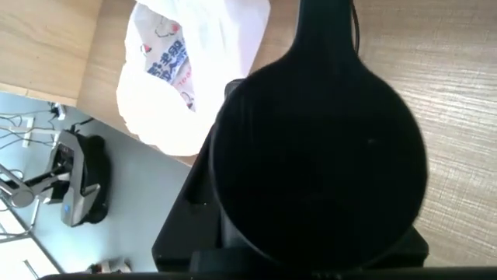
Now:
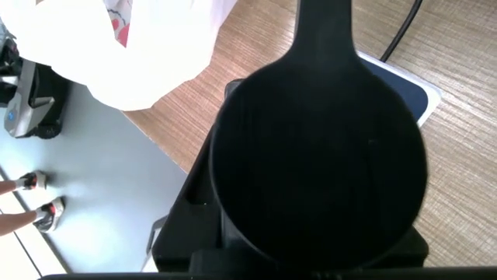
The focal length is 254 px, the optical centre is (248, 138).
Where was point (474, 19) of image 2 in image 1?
[393, 44]
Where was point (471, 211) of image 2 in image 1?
[435, 155]
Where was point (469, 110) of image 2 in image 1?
[410, 95]
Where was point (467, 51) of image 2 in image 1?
[396, 62]
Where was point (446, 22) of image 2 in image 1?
[378, 50]
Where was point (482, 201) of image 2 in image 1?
[438, 147]
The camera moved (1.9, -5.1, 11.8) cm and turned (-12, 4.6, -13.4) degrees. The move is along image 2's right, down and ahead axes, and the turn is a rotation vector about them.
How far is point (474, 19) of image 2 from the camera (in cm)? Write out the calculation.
Same point in image 1: (393, 44)
Lens distortion: small
Without the rotation = (393, 44) rotated by (12, -4.6, 13.4) degrees = (403, 22)
Disparity in x = 403 − 474 = -71 px
Pixels from centre = 403 − 248 = 155 px
Depth = (focal length × move right − pixels from centre × move ahead) ÷ disparity = (254 × 1.9 − 155 × 11.8) ÷ (-71) = (482.6 − 1829) ÷ (-71) = -1346.4 ÷ (-71) = 19.0 cm
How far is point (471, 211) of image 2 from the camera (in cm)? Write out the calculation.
Same point in image 1: (435, 155)
Lens distortion: small
Without the rotation = (435, 155) rotated by (12, -4.6, 13.4) degrees = (402, 141)
Disparity in y = 141 − 211 = -70 px
Pixels from centre = 141 − 138 = 3 px
Depth = (focal length × move down − pixels from centre × move ahead) ÷ disparity = (254 × (-5.1) − 3 × 11.8) ÷ (-70) = (-1295.4 − 35.4) ÷ (-70) = -1330.8 ÷ (-70) = 19.0 cm
